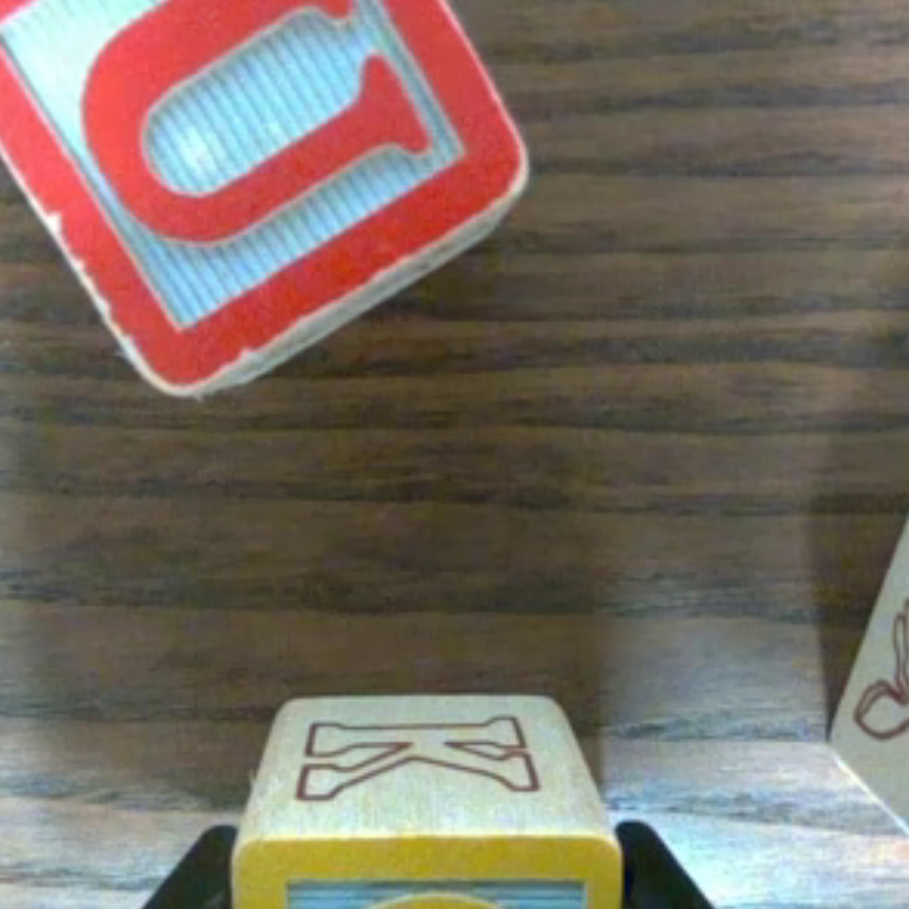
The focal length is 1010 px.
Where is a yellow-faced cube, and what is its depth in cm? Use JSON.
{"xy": [428, 867], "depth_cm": 7.4}
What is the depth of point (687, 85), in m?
0.092
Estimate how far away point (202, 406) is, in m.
0.098
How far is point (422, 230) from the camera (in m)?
0.067
